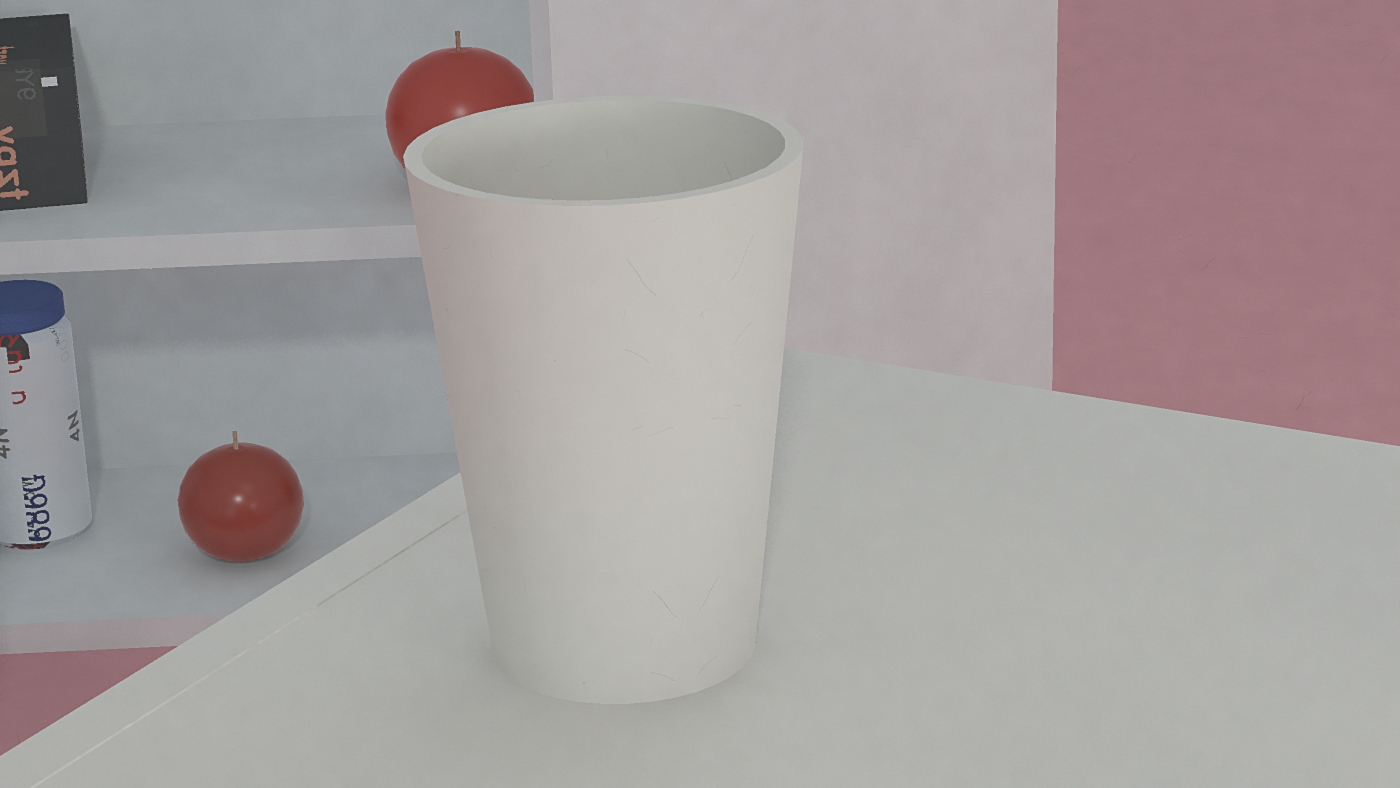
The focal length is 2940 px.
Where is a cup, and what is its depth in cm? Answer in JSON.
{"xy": [613, 376], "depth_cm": 47.2}
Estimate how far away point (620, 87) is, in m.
1.284
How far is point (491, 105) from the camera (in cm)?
149.6
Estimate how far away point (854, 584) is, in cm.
54.4
